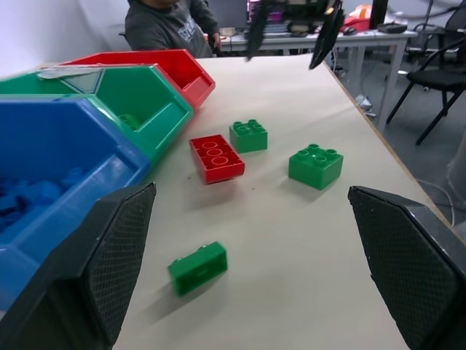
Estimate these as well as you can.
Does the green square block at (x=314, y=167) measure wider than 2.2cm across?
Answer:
Yes.
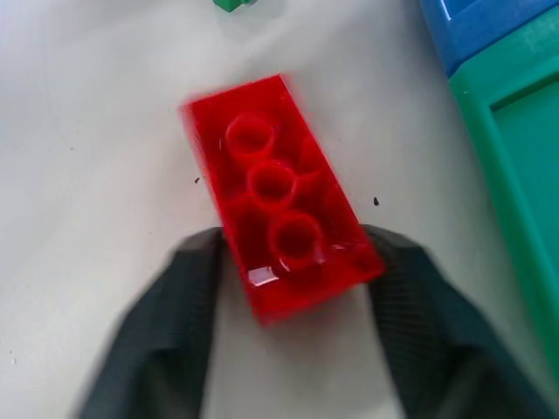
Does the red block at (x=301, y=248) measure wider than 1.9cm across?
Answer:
Yes.
